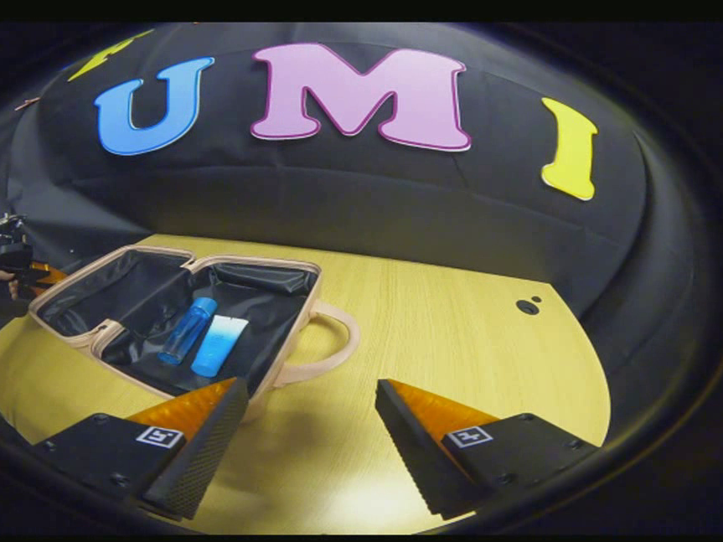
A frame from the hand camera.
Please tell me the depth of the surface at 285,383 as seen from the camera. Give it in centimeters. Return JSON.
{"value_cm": 25}

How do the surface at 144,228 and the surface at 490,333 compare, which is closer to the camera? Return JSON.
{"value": "surface at 490,333"}

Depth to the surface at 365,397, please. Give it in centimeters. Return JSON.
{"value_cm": 25}

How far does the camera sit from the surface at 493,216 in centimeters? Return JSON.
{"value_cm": 46}

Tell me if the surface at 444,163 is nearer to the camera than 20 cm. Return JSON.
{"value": false}

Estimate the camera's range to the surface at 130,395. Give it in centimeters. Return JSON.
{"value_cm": 18}

